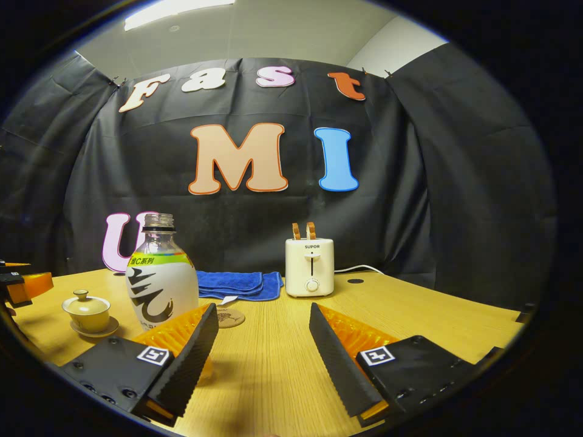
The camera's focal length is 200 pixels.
The distance from the point at (229,87) to the bottle near (161,285) is 97.2 cm.
The distance from the point at (293,268) to the point at (142,316) is 41.1 cm.
The distance from the point at (141,144) to the point at (325,353) is 98.7 cm.
The distance from the point at (402,176) to the point at (127,235) is 125.0 cm.
